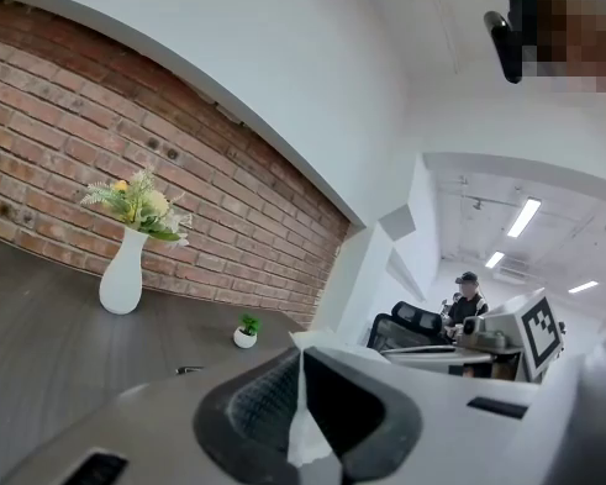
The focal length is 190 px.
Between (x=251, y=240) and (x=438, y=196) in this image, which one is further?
(x=438, y=196)

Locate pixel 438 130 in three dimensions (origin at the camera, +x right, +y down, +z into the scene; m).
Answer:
(1.051, -0.895, 1.168)

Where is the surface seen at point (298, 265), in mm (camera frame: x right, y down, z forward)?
(-27, 128, 1007)

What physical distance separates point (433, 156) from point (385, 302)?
1.930 metres

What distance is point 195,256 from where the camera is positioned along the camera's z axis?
0.615 meters

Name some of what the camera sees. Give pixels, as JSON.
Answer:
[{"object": "tissue", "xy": [306, 431]}]

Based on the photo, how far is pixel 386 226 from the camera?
124.5 cm

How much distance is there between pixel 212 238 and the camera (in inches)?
25.74

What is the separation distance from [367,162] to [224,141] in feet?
2.687

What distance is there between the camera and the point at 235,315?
0.645 metres

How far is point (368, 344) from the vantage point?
1.093 metres

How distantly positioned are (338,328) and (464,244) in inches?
208.64

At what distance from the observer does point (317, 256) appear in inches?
43.86

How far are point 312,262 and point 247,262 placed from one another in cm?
43.1

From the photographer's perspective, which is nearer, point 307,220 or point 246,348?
point 246,348

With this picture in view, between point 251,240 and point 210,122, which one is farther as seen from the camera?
point 251,240

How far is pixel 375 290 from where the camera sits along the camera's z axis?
1.363 meters

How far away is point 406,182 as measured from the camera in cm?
111.1
